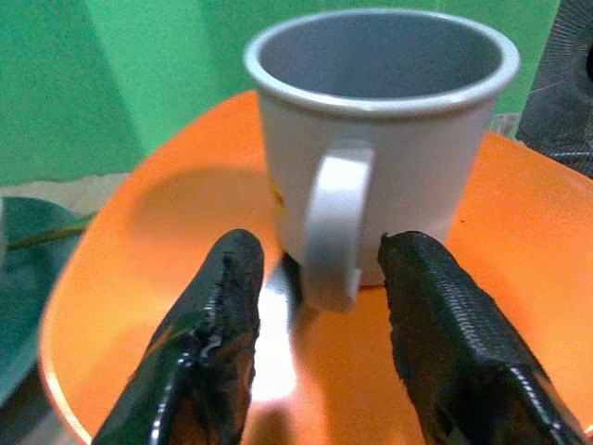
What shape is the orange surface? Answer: It looks round.
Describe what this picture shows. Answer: Two dark gripper fingers are positioned on either side of the handle of a grey mug, which sits on a round orange surface in front of a green background.
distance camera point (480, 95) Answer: 9.8 cm.
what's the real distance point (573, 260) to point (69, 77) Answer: 30.7 cm.
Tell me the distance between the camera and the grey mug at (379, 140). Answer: 9.8 cm.
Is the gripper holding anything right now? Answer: No, its fingers are open on either side of the mug's handle and don't appear to be gripping it.
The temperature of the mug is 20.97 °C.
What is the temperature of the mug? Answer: The mug's temperature is 20.97 °C.
